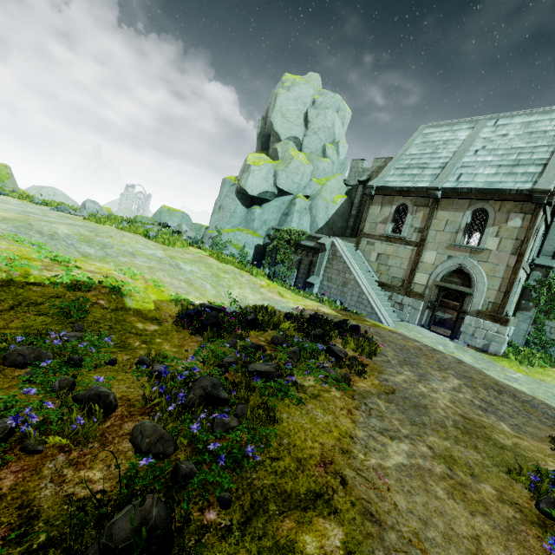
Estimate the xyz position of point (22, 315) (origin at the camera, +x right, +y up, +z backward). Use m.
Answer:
(-4.52, -0.67, -4.93)

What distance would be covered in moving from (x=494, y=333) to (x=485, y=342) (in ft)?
1.94

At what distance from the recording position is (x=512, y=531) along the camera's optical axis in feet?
10.6

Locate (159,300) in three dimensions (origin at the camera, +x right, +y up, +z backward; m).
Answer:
(-3.36, -0.66, -7.95)

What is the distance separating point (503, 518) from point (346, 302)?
12334 mm

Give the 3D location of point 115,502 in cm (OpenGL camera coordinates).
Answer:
(-135, -188, -231)

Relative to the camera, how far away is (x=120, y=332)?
217 inches

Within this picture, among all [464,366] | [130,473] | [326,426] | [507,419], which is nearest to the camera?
[130,473]

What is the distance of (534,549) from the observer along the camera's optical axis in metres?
3.05

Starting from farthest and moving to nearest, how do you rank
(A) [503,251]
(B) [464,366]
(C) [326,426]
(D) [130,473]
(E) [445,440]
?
(A) [503,251] > (B) [464,366] > (E) [445,440] > (C) [326,426] > (D) [130,473]

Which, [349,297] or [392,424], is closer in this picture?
[392,424]

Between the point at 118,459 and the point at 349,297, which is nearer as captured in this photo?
the point at 118,459

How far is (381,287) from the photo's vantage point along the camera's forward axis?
16.8 metres

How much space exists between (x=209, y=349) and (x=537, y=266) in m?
18.2

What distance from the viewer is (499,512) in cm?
347

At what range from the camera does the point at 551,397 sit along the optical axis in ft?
29.2

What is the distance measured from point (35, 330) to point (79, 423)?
2885mm

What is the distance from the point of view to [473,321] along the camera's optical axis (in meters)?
13.2

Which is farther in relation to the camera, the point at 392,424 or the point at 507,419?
the point at 507,419

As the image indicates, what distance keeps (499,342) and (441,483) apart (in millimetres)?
11603

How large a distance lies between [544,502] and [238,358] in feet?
16.1

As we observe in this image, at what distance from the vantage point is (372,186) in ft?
57.0

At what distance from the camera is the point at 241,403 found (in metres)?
4.20
